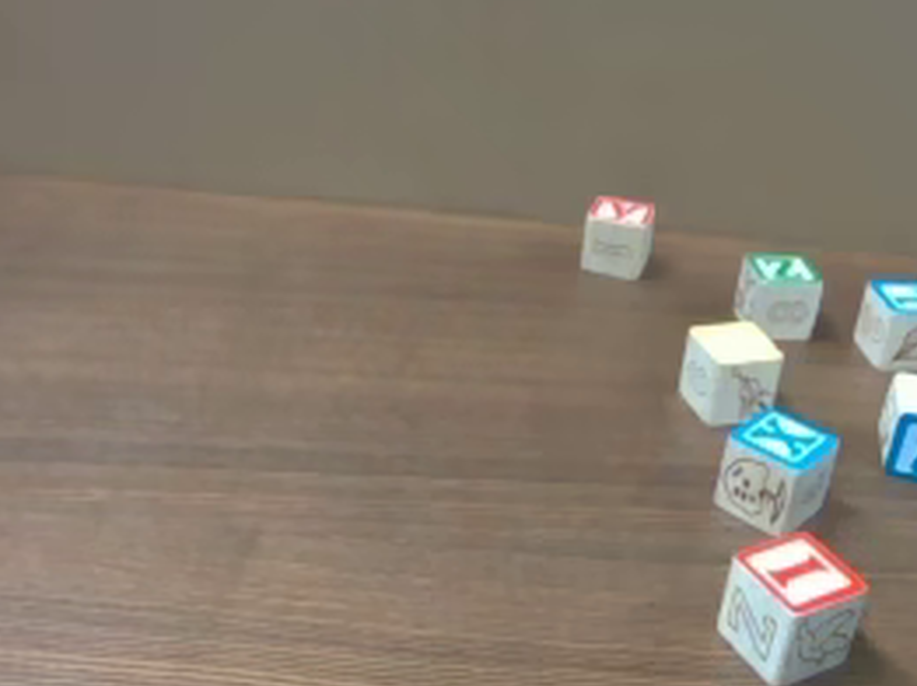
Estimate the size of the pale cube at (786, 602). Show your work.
True size ≈ 4.6 cm
Edges: (737, 553), (844, 660)
Size in the image = √((844 − 737)² + (660 − 553)²) = 151 px
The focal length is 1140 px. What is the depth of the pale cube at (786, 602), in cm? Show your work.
Distance = focal length × true size / size in the image = 1140 × 4.6 / 151 = 34.7 cm
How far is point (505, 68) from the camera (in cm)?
58.3
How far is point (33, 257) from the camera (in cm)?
52.9
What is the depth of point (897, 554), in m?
0.40
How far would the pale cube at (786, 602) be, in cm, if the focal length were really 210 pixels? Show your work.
Distance = focal length × true size / size in the image = 210 × 4.6 / 151 = 6.4 cm
